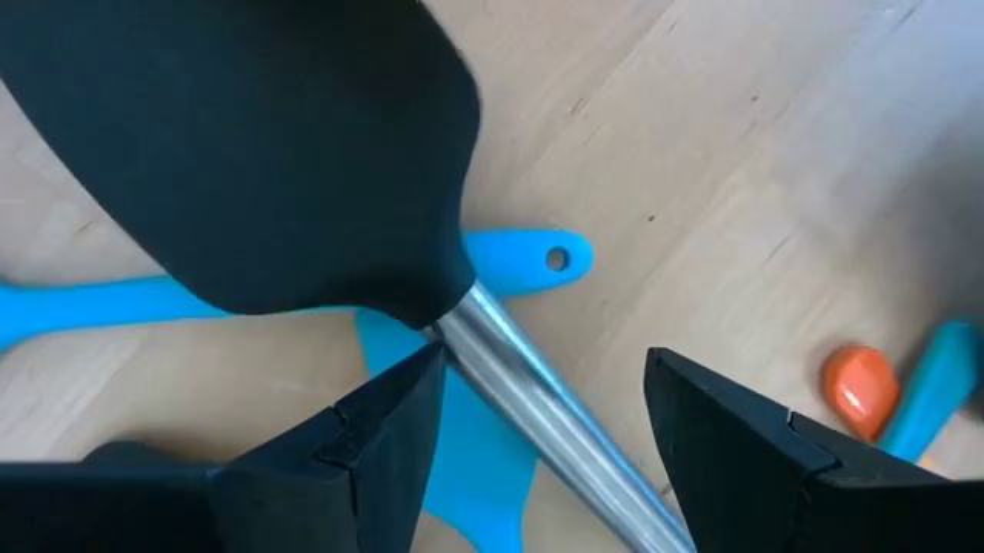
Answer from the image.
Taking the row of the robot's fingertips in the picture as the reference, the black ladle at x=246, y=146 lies above it.
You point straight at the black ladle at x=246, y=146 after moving 6 cm left and 5 cm up.
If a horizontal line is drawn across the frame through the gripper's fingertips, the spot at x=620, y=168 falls above it.
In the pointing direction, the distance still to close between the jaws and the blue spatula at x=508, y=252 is 3 cm.
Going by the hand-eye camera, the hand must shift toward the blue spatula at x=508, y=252 up.
